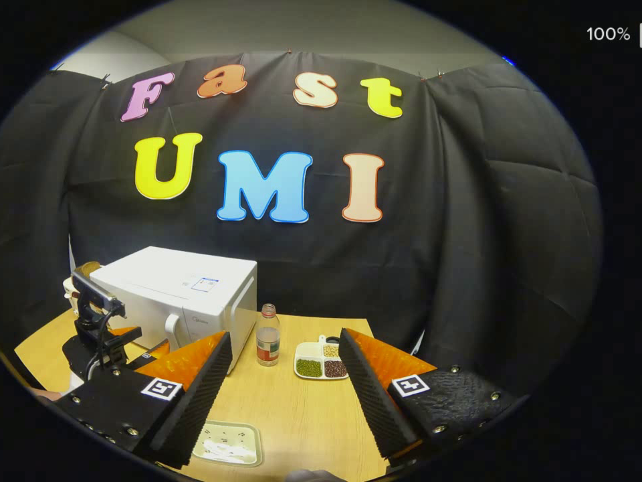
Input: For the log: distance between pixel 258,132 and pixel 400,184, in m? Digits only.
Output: 0.576
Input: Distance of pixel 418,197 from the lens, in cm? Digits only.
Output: 77.1
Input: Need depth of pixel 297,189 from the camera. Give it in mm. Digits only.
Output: 741
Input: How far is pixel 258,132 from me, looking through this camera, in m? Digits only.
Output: 0.676
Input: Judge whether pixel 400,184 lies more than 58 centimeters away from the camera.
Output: yes
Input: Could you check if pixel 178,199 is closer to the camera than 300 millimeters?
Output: no
